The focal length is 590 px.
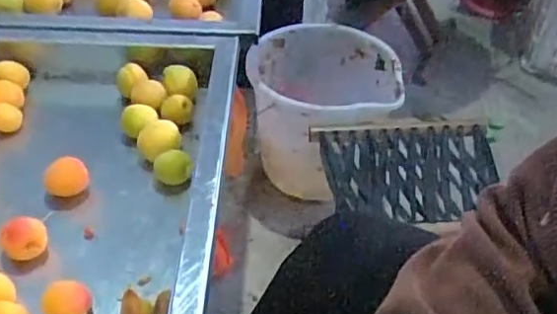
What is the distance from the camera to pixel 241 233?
3.433 feet

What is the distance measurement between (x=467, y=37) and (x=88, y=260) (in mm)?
1297

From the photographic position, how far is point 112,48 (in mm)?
719

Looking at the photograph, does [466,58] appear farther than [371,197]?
Yes

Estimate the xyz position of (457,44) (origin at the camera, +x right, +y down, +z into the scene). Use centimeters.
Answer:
(47.6, -29.6, 157.4)

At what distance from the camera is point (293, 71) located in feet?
3.716

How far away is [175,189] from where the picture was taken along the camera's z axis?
1.976 ft

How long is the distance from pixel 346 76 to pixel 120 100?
507 mm

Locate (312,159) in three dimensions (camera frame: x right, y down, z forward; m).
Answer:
(0.058, 0.004, 1.023)

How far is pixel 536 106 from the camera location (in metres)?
1.337

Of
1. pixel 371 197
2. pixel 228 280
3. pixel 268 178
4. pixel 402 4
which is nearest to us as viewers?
pixel 371 197

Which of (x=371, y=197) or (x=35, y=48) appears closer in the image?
(x=35, y=48)

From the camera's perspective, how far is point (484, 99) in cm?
137.0

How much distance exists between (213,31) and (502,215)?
1.525ft

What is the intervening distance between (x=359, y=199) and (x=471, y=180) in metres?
0.167

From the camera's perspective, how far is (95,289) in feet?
1.723

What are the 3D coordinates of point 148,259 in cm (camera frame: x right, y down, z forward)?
(-12.1, 9.5, 55.1)

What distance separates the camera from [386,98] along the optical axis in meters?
1.099

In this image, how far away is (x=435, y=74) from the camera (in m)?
1.435

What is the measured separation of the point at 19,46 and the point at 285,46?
517 mm

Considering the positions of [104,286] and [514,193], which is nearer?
[514,193]

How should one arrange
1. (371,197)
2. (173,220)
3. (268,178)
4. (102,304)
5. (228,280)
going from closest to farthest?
(102,304)
(173,220)
(371,197)
(228,280)
(268,178)

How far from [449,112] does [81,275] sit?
3.284 feet
